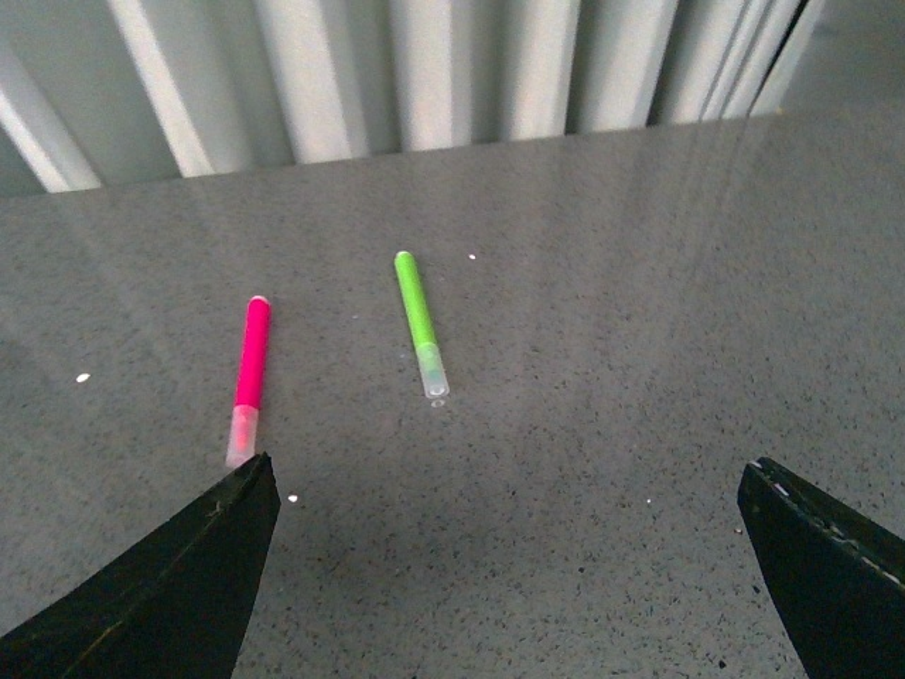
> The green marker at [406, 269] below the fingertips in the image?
no
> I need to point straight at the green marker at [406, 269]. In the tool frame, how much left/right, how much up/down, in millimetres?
45 left; 94 down
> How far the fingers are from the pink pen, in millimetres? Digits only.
281
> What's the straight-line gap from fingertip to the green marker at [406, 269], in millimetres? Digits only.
339
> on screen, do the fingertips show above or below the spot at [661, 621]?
above
